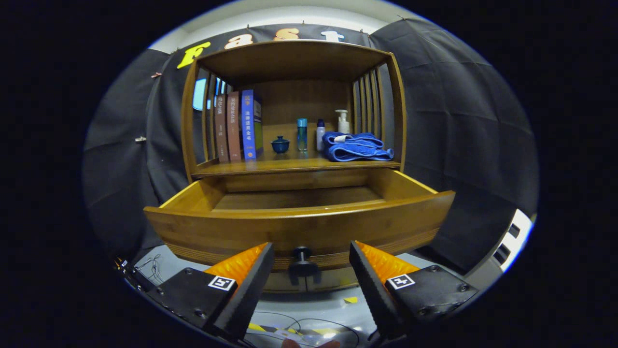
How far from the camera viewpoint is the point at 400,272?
0.249 feet

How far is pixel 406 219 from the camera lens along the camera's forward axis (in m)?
0.183

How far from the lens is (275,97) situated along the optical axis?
56.9 cm

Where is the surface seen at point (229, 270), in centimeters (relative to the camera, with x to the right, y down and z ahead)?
(-6.0, 7.4, 8.4)

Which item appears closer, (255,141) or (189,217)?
(189,217)

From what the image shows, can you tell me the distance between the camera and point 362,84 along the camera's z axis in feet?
1.595

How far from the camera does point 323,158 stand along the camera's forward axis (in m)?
0.451

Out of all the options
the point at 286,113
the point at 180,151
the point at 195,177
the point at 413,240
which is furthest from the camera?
the point at 180,151

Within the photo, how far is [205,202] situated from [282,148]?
0.338 m

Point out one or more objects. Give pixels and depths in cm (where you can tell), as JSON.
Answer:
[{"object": "pump bottle", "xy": [343, 121], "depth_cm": 56.4}, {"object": "small blue cup", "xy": [280, 144], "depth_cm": 53.7}, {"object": "white bottle", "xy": [320, 135]}, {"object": "teal bottle", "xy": [301, 134], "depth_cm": 55.1}, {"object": "knob", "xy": [303, 254]}, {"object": "drawer stand books", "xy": [239, 125], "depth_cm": 44.9}]

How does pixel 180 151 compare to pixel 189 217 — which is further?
pixel 180 151

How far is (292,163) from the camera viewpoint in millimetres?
394

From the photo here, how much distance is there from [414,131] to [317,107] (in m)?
0.618

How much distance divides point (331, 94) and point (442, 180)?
746 mm

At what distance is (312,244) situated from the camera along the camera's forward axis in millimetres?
176

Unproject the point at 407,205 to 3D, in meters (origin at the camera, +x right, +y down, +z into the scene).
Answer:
(0.120, 0.036, 0.174)

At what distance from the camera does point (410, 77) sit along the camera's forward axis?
0.637m

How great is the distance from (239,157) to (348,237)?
45.4cm
